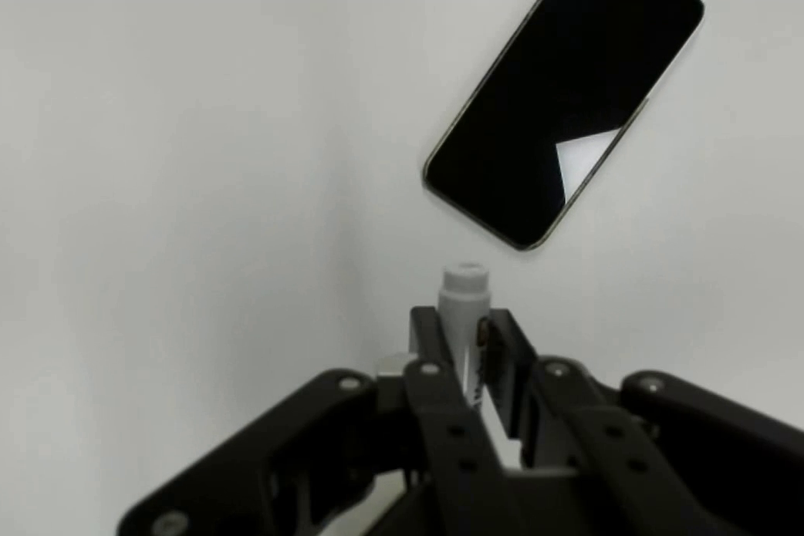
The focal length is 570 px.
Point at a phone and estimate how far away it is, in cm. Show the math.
Pixel: (553, 106)
Endpoints: (501, 52), (622, 135)
Size in pixels = √((622 − 501)² + (135 − 52)²) = 147 px
Real size ≈ 7.5 cm
Distance = focal length × real size ÷ size in pixels = 570 × 7.5 ÷ 147 = 29.1 cm
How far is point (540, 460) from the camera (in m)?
0.121
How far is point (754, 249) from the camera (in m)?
0.281
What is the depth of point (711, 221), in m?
0.284
